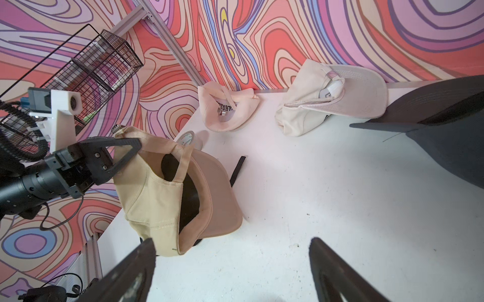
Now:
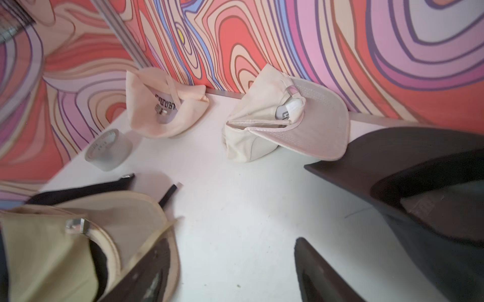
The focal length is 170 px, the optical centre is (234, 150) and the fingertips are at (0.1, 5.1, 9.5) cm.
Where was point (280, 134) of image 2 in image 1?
[327, 106]
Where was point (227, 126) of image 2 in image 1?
[284, 107]
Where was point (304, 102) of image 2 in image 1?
[343, 81]
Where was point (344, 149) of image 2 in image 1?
[384, 110]
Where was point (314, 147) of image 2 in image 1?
[357, 111]
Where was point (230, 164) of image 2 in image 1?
[287, 139]
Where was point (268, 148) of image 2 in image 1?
[316, 122]
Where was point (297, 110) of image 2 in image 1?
[338, 89]
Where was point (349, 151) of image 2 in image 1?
[388, 111]
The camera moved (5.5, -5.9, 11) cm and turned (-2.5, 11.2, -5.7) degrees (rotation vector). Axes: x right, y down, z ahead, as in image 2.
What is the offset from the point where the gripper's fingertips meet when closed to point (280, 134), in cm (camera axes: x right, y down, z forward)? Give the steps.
Same point in image 1: (327, 106)
Lens distortion: small, but non-square pixels can throw off triangulation
Estimated depth ~ 25.4 cm
Right of the camera ~ 7.0 cm
Down from the camera ~ -2.3 cm
Offset = (right, down, depth) - fingertips = (7.0, -2.3, 25.4) - (0.1, 5.1, 9.5) = (6.9, -7.4, 15.9) cm
Between the fingers? no
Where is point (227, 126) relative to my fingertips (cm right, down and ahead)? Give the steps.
Same point in image 1: (284, 107)
Lens distortion: small
Without the rotation = (284, 107) rotated by (2.5, -11.2, 5.7) degrees = (254, 104)
Disparity in x = 254 - 227 = 27 px
Pixels from centre = 254 - 234 = 20 px
Depth = (focal length * move right - pixels from centre * move ahead) / disparity = (170 * 5.5 - 20 * 11) / 27 = (935 - 220) / 27 = 715 / 27 = 26.5 cm
Right of the camera ~ -1.1 cm
Down from the camera ~ -3.5 cm
Offset = (right, down, depth) - fingertips = (-1.1, -3.5, 26.5) - (0.1, 5.1, 9.5) = (-1.2, -8.6, 17.0) cm
Between the fingers? no
